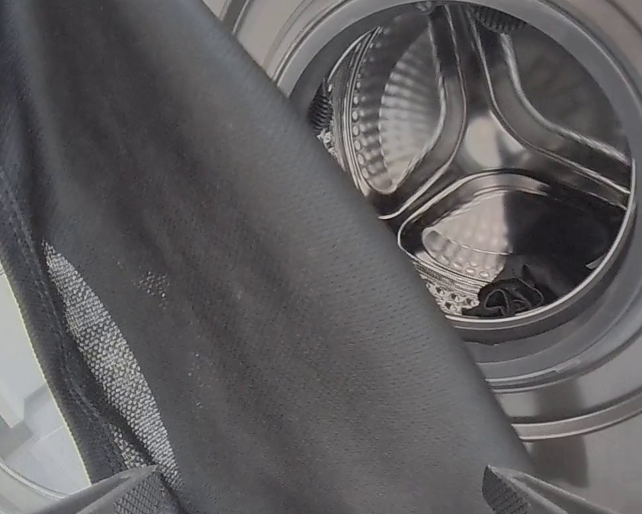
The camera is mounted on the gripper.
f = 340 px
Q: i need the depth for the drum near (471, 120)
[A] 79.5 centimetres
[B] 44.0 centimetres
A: B
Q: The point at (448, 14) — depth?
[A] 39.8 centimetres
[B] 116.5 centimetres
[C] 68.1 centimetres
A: A
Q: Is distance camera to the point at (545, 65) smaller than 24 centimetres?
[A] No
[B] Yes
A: A
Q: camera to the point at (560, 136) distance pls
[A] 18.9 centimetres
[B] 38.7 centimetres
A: B
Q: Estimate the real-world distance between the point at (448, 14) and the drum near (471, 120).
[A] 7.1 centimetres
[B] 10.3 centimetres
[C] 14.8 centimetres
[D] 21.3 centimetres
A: C
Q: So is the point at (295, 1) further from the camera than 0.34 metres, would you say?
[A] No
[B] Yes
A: A
